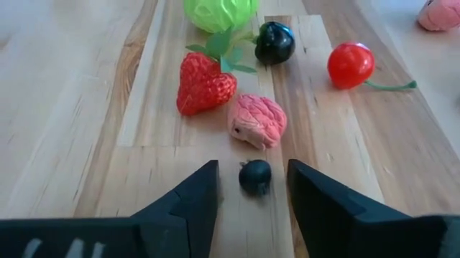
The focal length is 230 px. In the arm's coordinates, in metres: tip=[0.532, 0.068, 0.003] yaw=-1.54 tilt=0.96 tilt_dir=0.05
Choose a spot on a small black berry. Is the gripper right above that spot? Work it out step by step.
Small black berry: pixel (256, 176)
Where the gripper would land: (256, 168)
Offset right in the image ≈ -0.001 m
Offset up in the image ≈ -0.007 m
Image right, in the arm's axes = (cos(yaw), sin(yaw)) = (cos(-1.54), sin(-1.54)) = (0.031, -1.000)
Image up, in the arm's axes = (-sin(yaw), cos(yaw)) = (1.000, 0.031)
Move = offset right × image right + offset up × image up = -0.001 × (0.031, -1.000) + (-0.007) × (1.000, 0.031) = (-0.007, 0.001) m
New position = tip + move = (0.532, 0.068) + (-0.007, 0.001) = (0.525, 0.069) m
Distance to move = √((-0.007)² + 0.001²) = 0.007 m
Lined up (within 0.02 m)? 0.007 < 0.02, so yes
